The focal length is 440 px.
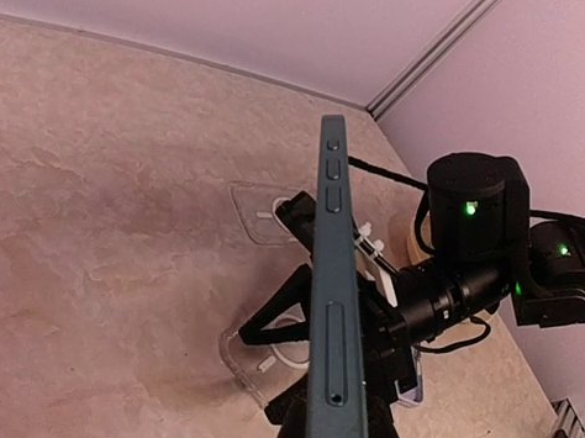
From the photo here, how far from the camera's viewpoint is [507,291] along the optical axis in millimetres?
305

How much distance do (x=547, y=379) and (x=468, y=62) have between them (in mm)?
659

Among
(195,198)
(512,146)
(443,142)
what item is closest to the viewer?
(195,198)

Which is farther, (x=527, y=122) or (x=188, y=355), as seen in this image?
(x=527, y=122)

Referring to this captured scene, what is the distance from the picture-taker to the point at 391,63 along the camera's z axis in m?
0.837

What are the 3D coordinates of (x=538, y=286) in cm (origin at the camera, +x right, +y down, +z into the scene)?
(17.3, 5.0, 27.2)

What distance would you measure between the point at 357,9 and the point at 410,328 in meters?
0.574

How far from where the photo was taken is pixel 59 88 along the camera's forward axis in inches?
15.21

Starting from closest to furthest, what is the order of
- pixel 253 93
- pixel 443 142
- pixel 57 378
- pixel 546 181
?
1. pixel 57 378
2. pixel 253 93
3. pixel 546 181
4. pixel 443 142

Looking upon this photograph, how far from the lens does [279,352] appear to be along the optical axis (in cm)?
36.9

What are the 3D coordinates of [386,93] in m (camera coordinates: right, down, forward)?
(0.205, -0.277, 0.915)

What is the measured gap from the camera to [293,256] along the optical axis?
46.2 cm

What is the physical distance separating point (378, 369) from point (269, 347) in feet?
0.431

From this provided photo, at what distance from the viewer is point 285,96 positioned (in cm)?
68.2

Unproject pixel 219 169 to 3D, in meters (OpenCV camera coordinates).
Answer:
(-0.081, -0.054, 0.473)

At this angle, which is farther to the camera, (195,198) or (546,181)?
(546,181)

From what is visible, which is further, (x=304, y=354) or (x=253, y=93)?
(x=253, y=93)

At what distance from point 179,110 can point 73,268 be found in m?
0.254

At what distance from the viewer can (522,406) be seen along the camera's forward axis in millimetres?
556

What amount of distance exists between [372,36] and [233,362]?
2.074ft

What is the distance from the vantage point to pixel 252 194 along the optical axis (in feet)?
1.575

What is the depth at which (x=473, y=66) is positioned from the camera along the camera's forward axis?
31.47 inches
